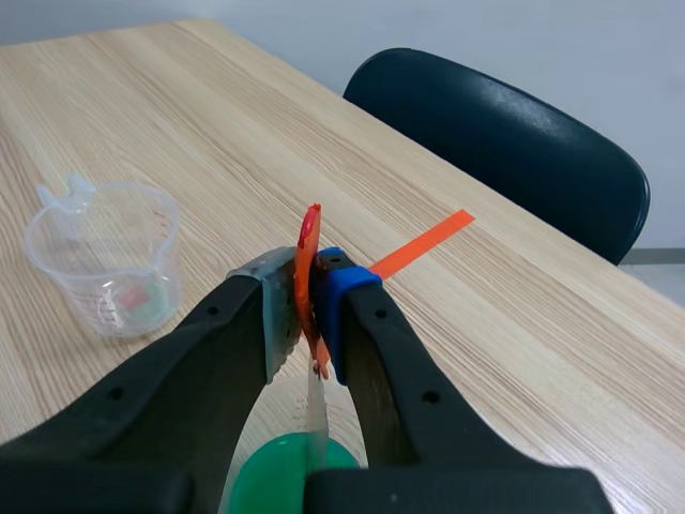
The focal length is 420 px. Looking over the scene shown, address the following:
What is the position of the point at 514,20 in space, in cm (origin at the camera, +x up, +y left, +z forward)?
(47.3, -33.3, 83.6)

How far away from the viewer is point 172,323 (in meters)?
0.329

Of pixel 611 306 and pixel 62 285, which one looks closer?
pixel 62 285

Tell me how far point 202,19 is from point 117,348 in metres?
0.691

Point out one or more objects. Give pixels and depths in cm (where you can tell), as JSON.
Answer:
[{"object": "strip", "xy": [315, 412]}, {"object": "green liquid", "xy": [280, 477], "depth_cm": 23.3}]

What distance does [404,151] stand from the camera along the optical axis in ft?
1.762

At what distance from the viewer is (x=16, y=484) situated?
43mm

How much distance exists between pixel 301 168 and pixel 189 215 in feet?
0.461

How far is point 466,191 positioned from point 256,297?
0.435 meters

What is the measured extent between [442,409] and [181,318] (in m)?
0.310

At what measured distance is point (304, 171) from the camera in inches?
19.04

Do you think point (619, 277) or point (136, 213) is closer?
point (136, 213)

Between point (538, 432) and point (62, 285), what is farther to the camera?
point (538, 432)

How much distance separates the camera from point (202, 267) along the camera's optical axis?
0.371m

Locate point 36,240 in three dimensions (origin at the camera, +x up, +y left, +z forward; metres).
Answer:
(0.009, 0.203, 0.268)

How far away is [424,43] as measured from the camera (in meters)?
0.850

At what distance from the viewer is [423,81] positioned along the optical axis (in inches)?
22.65

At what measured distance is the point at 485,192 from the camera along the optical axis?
1.629ft
